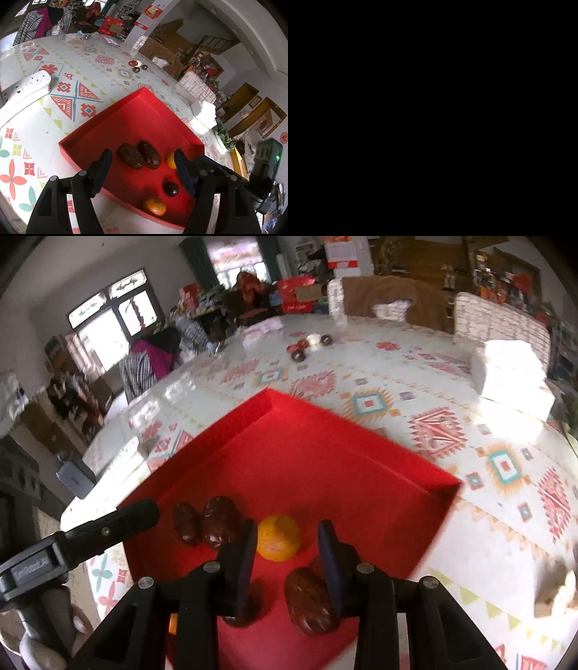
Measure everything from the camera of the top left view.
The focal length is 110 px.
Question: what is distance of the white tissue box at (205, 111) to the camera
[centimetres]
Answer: 43.7 cm from the camera.

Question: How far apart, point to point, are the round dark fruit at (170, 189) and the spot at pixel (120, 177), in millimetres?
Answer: ~83 mm

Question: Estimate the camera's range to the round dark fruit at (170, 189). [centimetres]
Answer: It's 15.1 cm away.

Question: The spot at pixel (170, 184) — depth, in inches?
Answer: About 6.2 in from the camera.

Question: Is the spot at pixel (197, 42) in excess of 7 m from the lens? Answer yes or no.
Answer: No

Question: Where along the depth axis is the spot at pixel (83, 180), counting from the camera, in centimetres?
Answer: It's 6.2 cm away.

